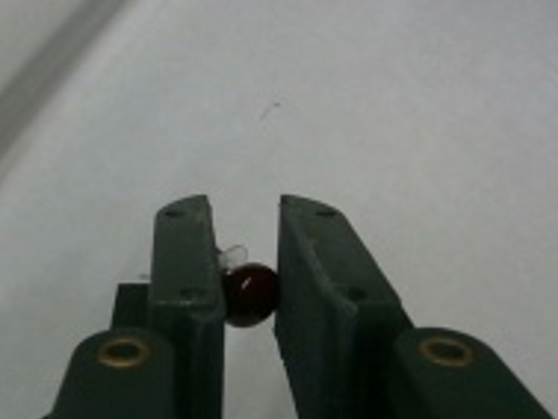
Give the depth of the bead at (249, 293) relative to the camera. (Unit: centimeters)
8.8 cm
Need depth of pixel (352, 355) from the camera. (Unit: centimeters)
6.6 cm
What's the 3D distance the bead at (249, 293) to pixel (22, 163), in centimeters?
9.2 cm
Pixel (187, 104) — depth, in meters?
0.165 m
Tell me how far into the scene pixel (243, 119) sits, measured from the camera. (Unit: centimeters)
16.6 cm
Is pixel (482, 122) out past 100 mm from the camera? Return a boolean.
True
